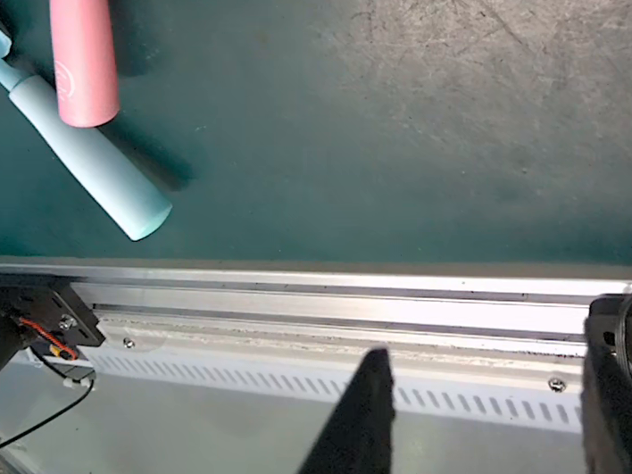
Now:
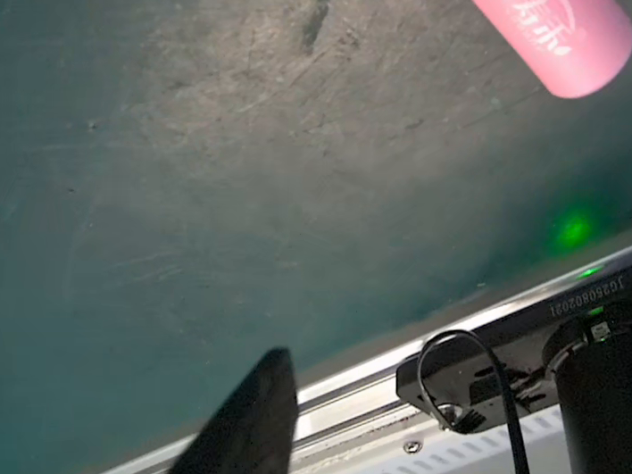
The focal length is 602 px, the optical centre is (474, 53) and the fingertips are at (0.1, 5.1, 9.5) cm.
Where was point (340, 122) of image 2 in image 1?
out of view
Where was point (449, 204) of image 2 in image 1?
out of view
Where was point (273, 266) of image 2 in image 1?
[572, 150]
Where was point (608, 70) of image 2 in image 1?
out of view
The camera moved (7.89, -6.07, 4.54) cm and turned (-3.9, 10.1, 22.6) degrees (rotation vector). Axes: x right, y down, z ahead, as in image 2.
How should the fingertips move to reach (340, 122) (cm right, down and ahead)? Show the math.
Same point in image 1: out of view, so can't triangulate
Estimated depth ≈ 18.2 cm
Right of the camera = (x - centre x) · depth / focal length = (340 - 474) · 18.2 / 602 = -4.1 cm
Down from the camera = (y - centre y) · depth / focal length = (122 - 53) · 18.2 / 602 = 2.1 cm
Offset = (right, down, depth) - fingertips = (-4.1, 2.1, 18.2) - (0.1, 5.1, 9.5) = (-4.2, -3.0, 8.7) cm
Between the fingers? no
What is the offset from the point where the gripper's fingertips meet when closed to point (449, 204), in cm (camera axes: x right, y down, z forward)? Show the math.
Same point in image 1: out of view, so can't triangulate
Estimated depth ≈ 21.1 cm
Right of the camera ≈ -0.9 cm
Down from the camera ≈ 4.9 cm
Offset = (right, down, depth) - fingertips = (-0.9, 4.9, 21.1) - (0.1, 5.1, 9.5) = (-1.0, -0.2, 11.6) cm
Between the fingers? no
